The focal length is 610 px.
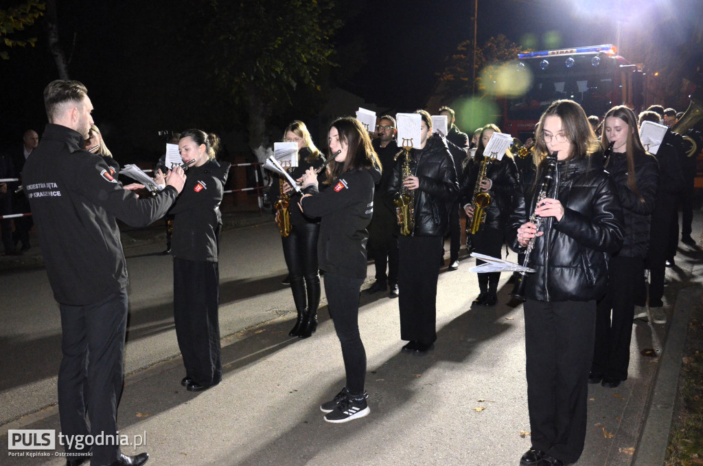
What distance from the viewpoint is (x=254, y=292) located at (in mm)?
8328

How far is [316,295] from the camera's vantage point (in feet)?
20.9

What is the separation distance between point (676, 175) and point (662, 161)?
228 mm

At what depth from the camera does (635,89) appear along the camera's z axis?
1456 centimetres

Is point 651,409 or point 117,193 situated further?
point 651,409

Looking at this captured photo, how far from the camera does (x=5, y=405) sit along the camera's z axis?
189 inches

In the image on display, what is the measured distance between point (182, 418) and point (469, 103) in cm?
1391

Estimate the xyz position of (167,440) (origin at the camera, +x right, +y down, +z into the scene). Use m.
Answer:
(-1.25, 1.41, 4.18)

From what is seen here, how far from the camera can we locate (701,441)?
417cm

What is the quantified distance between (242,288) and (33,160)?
524 cm

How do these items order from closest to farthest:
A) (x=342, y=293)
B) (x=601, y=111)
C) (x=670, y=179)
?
(x=342, y=293), (x=670, y=179), (x=601, y=111)

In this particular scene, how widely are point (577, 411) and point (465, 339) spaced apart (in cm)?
258

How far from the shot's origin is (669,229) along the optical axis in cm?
710

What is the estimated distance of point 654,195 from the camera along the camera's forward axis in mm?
4957

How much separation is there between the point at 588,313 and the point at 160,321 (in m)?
5.03

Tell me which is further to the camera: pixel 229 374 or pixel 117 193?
pixel 229 374

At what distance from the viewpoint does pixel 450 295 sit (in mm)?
7926

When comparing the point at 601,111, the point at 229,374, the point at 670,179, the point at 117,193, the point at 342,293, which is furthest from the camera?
the point at 601,111

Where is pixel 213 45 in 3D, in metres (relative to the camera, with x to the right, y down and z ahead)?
(-3.56, -4.85, 15.86)

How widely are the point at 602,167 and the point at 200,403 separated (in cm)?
336

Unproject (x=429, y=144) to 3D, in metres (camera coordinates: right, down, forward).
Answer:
(0.74, -0.84, 5.82)

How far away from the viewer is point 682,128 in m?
8.91

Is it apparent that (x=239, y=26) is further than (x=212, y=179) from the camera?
Yes
